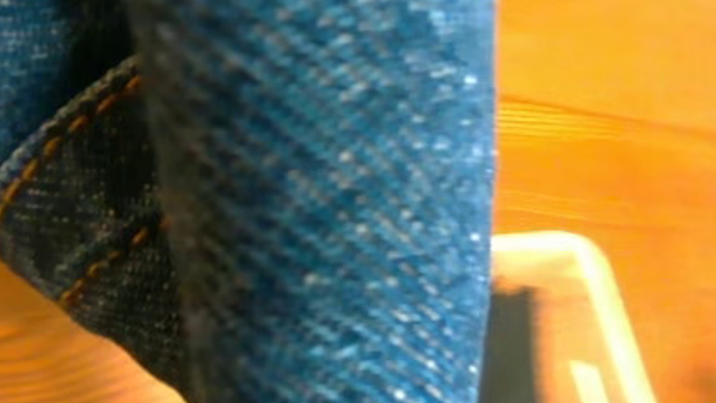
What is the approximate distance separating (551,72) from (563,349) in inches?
13.85

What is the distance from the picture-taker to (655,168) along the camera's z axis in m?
0.82

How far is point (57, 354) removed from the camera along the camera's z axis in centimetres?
37.6

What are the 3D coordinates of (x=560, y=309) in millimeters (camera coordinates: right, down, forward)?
(172, 92, 479)

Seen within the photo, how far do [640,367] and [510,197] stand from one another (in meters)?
0.24

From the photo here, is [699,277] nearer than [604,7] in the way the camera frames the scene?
No

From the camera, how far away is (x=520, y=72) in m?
0.66

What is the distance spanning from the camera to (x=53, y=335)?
37.9 cm

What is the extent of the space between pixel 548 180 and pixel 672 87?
0.26 meters

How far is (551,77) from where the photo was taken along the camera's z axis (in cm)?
69.1

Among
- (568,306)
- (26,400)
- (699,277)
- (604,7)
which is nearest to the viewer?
(26,400)

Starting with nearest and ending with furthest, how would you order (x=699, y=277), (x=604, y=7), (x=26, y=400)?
(x=26, y=400)
(x=604, y=7)
(x=699, y=277)

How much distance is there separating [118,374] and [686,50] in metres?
0.72

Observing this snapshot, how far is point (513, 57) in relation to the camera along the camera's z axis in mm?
634

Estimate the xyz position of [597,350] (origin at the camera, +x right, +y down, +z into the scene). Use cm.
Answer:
(19.2, 11.9, 45.3)

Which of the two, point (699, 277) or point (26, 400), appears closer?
point (26, 400)

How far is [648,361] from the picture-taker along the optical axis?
649 millimetres

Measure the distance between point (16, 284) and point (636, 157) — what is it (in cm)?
77.9

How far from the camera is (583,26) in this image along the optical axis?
1.980 feet

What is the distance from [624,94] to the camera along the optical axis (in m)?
0.77

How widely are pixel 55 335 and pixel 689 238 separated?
0.79m

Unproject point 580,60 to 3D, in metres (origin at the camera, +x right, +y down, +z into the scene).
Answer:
(0.268, -0.170, 0.665)

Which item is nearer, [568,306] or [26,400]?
[26,400]
